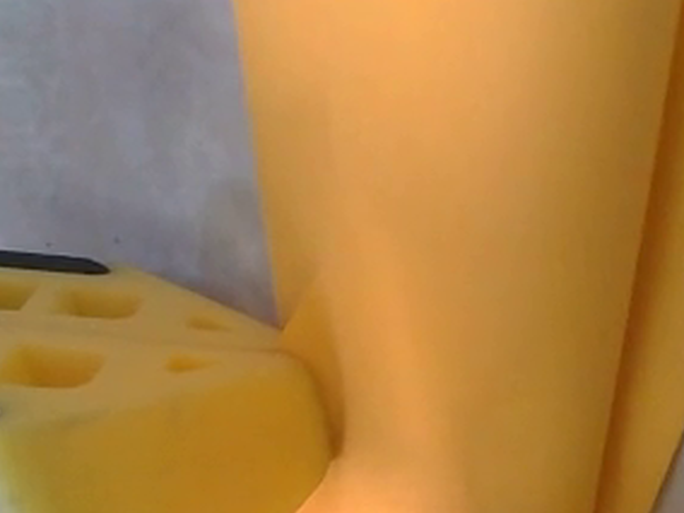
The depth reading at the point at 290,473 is 104 millimeters.
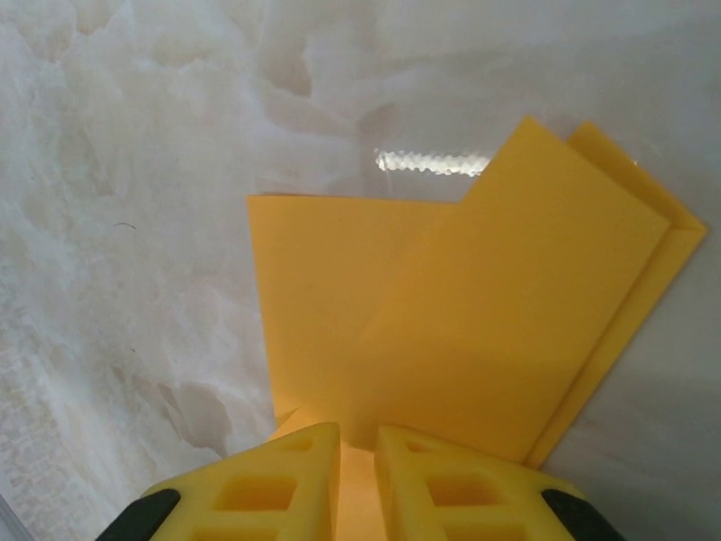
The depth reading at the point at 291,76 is 80 millimeters.
